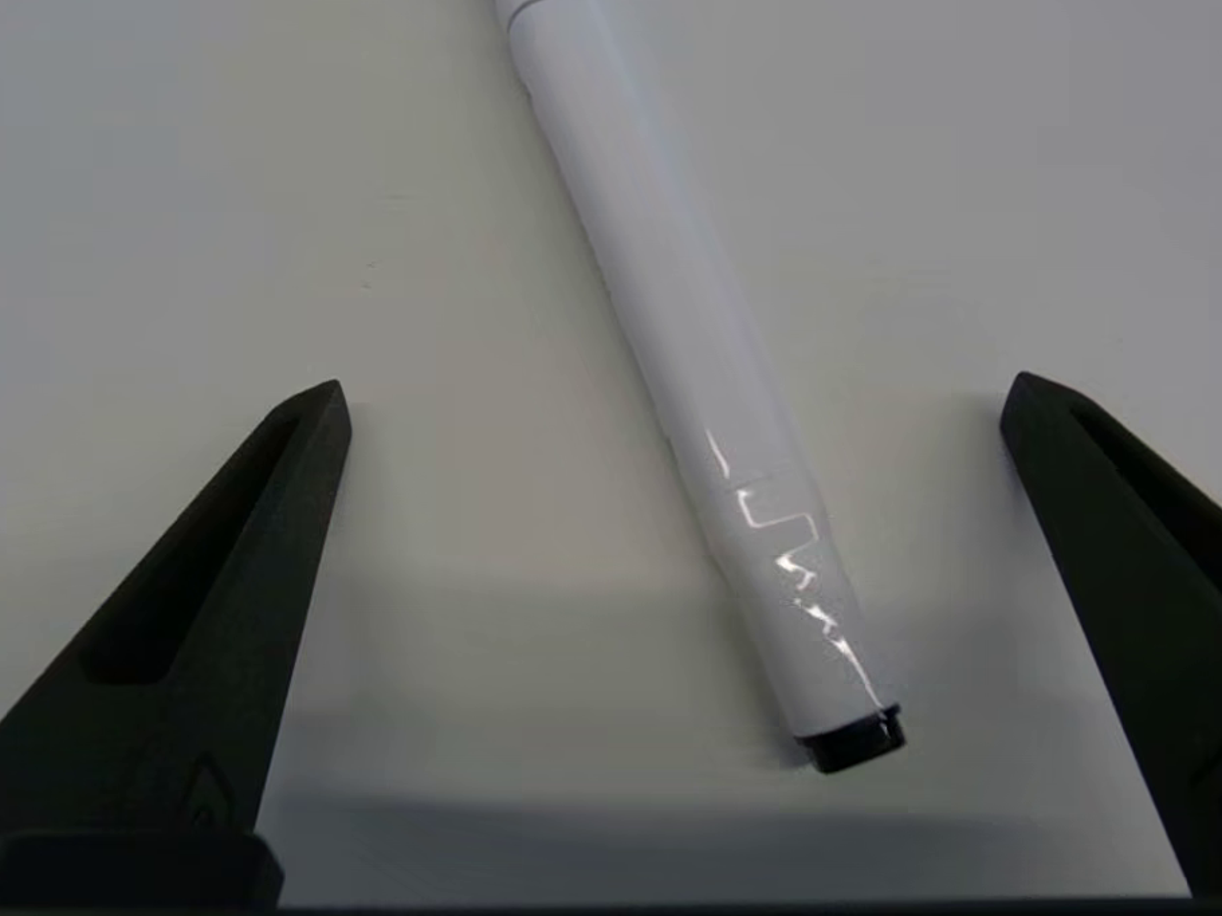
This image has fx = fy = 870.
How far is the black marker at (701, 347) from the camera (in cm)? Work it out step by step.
Actual size ~ 1.9 cm
Edge pixels: (640, 372), (754, 326)
Size in the image = sqrt((754 - 640)**2 + (372 - 326)**2) = 123 px
Depth = focal length * actual size / size in the image = 870 * 1.9 / 123 = 13.4 cm
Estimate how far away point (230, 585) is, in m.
0.082
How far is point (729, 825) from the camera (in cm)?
11.8
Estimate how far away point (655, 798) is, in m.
0.119
